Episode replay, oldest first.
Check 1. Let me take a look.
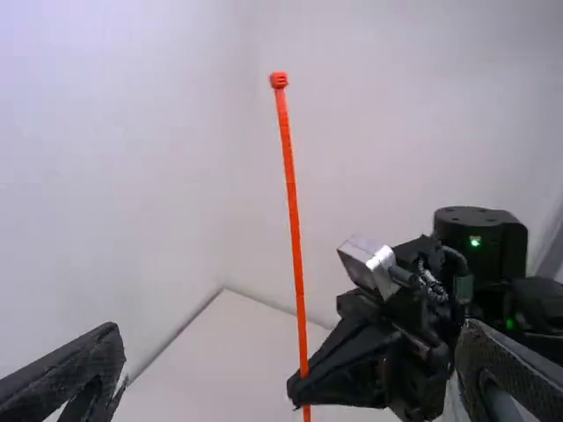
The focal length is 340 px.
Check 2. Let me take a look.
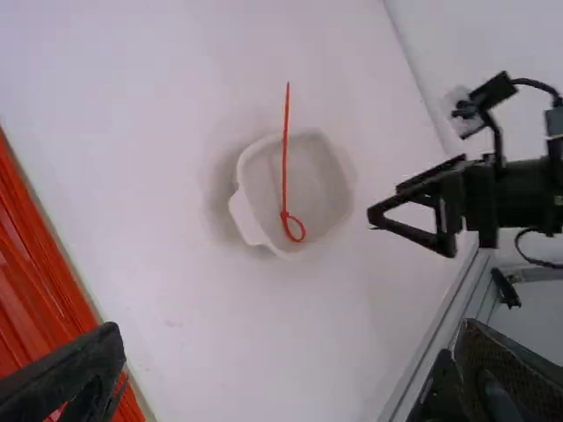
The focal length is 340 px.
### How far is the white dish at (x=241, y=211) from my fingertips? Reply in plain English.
I'd put it at 26.6 cm.

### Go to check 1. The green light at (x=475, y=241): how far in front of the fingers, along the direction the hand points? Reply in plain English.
The green light at (x=475, y=241) is 16.4 cm ahead.

